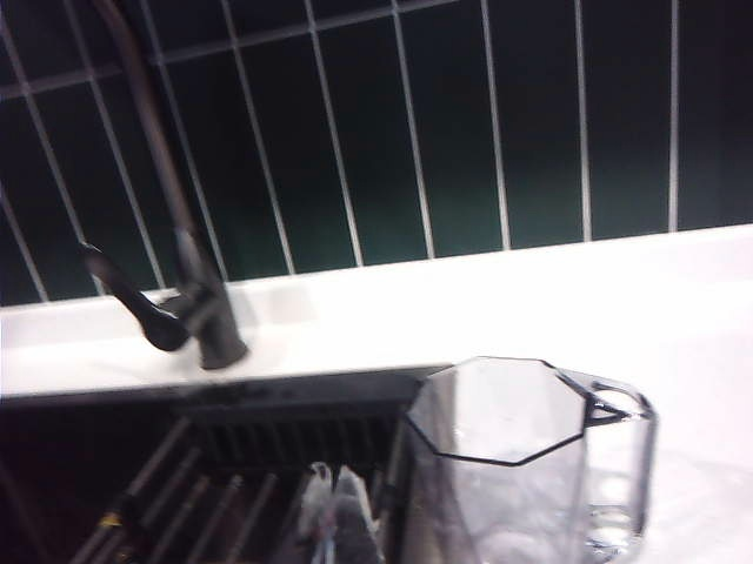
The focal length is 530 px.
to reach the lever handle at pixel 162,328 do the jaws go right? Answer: no
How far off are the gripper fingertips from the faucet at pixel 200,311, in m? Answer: approx 0.422 metres
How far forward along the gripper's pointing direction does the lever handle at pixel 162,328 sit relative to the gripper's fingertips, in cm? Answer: 30.2 centimetres or so.
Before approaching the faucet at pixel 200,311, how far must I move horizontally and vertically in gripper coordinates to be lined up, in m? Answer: Move the gripper 0.164 metres left and 0.198 metres down.
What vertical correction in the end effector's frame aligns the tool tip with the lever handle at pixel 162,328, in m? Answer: Move 0.192 metres down.
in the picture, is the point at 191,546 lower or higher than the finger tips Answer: The point at 191,546 is lower in the picture.
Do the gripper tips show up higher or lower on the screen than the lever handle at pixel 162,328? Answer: The gripper tips are lower in the frame.
